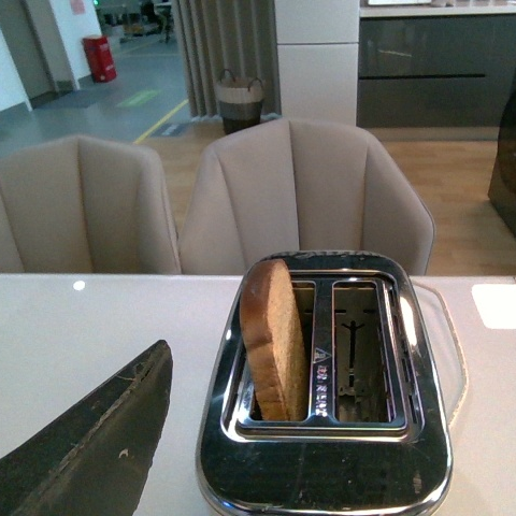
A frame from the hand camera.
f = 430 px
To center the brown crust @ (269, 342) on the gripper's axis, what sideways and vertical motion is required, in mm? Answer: 35 to the left, 108 down
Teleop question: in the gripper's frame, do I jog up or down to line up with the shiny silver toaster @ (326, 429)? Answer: down
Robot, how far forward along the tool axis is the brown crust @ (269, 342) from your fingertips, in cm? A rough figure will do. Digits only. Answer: 13
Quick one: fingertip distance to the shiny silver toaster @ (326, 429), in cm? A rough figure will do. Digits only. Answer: 17
